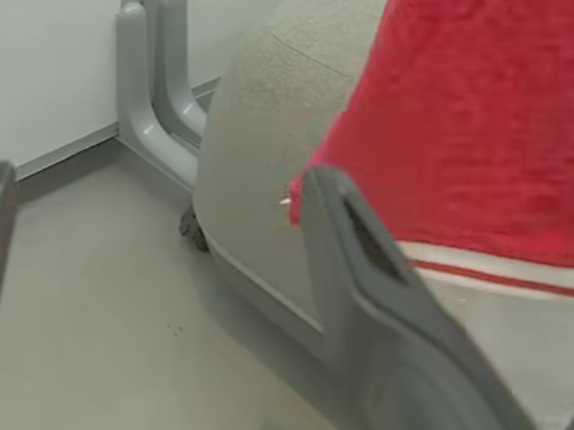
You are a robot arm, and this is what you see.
[request] In this picture, how far from the camera is the spot at pixel x=272, y=165? Reply in plain English.
[reply] In camera coordinates, the spot at pixel x=272, y=165 has a depth of 61.2 centimetres.
[request] how far away is the spot at pixel x=272, y=165 from the spot at pixel x=118, y=57
Reply in plain English.
[reply] The direct distance between the spot at pixel x=118, y=57 and the spot at pixel x=272, y=165 works out to 34.6 centimetres.
[request] Quick one: depth of the spot at pixel x=565, y=178? Reply in plain English.
[reply] The range from the camera to the spot at pixel x=565, y=178 is 29.1 centimetres.
[request] Estimate the distance from the camera to the spot at pixel x=118, y=57. Reply in plain English.
[reply] Looking through the camera, the spot at pixel x=118, y=57 is about 85.6 centimetres away.
[request] Which of the spot at pixel x=16, y=91 and the spot at pixel x=257, y=175 is at the greater distance from the camera? Reply in plain English.
[reply] Between the spot at pixel x=16, y=91 and the spot at pixel x=257, y=175, the greater distance from the camera belongs to the spot at pixel x=16, y=91.
